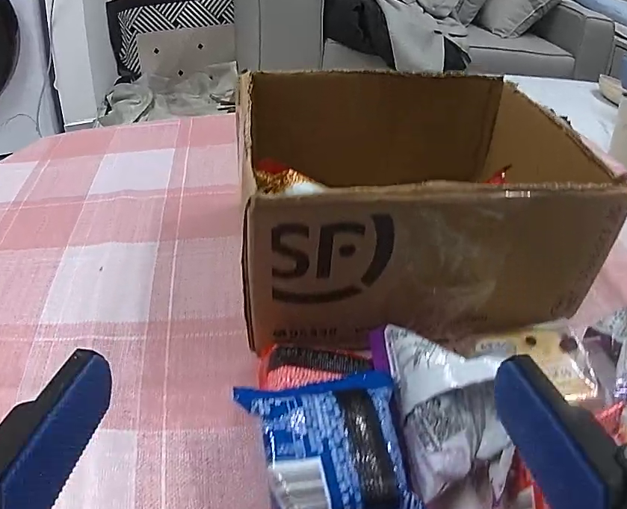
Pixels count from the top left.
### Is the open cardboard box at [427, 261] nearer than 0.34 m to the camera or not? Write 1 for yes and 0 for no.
1

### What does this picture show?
A gripper is held over a table with a pink and white checked cloth, where several wrapped packets lie in front of an open cardboard box, with a grey sofa behind.

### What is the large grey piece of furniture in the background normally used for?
Sitting on

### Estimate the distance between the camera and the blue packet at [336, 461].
around 0.171 m

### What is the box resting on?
The box is resting on a table covered with a cloth.

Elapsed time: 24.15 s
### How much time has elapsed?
24.15 s

